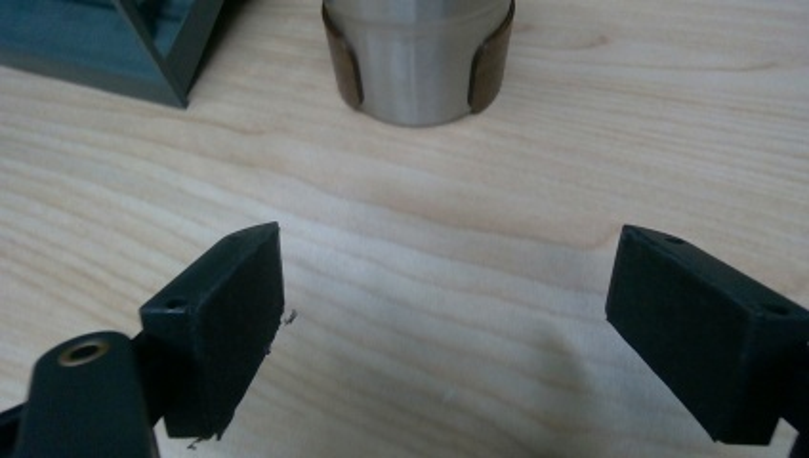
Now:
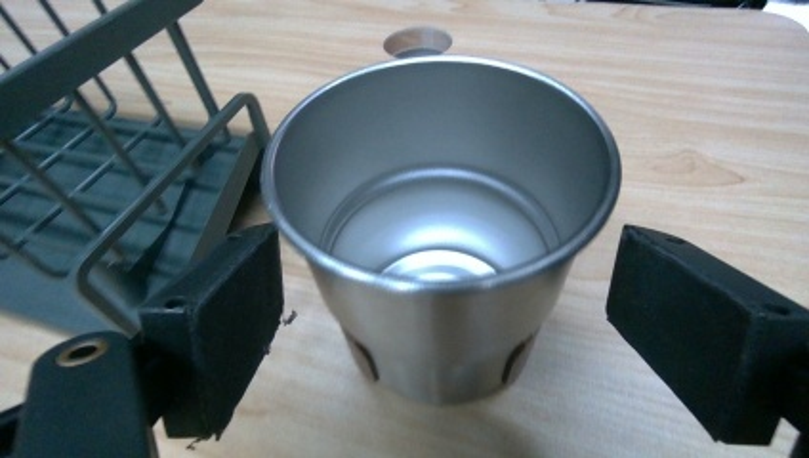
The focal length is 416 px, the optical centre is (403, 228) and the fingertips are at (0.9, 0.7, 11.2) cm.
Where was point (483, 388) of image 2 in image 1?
[452, 106]
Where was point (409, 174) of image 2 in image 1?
out of view
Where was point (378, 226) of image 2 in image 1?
out of view
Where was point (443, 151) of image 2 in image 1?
out of view
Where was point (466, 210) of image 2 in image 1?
out of view
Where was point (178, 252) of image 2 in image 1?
[182, 0]
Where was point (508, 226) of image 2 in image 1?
out of view
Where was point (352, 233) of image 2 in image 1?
out of view
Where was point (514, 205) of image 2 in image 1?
out of view
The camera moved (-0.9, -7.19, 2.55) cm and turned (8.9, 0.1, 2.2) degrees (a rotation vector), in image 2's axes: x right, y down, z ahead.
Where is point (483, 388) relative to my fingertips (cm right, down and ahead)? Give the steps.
In image 1: (452, 106)
Lens distortion: small
With the camera's turn undone = (452, 106) rotated by (-8.9, -0.1, -2.2) degrees = (446, 172)
Shift in y = 172 − 388 = -216 px
Pixels from centre = 172 − 228 = -56 px
Depth = (focal length × move down − pixels from centre × move ahead) ÷ shift = (416 × (-7.19) − (-56) × 2.55) ÷ (-216) = (-2991.04 − (-142.8)) ÷ (-216) = -2848.24 ÷ (-216) = 13.2 cm
Right of the camera = (x − centre x) × depth ÷ focal length = (483 − 403) × 13.2 ÷ 416 = 2.5 cm
Down from the camera = (y − centre y) × depth ÷ focal length = (388 − 228) × 13.2 ÷ 416 = 5.1 cm
Offset = (right, down, depth) − fingertips = (2.5, 5.1, 13.2) − (0.9, 0.7, 11.2) = (1.6, 4.4, 2.0) cm
Would the fingertips close on that exact spot? no
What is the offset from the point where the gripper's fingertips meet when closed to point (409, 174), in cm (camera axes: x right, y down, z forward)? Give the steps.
In image 1: out of view, so can't triangulate
Depth by eye ≈ 14.0 cm
Right of the camera = (x − centre x) × depth ÷ focal length = (409 − 403) × 14.0 ÷ 416 = 0.2 cm
Down from the camera = (y − centre y) × depth ÷ focal length = (174 − 228) × 14.0 ÷ 416 = -1.8 cm
Offset = (right, down, depth) − fingertips = (0.2, -1.8, 14.0) − (0.9, 0.7, 11.2) = (-0.7, -2.5, 2.8) cm
Would the fingertips close on that exact spot? no
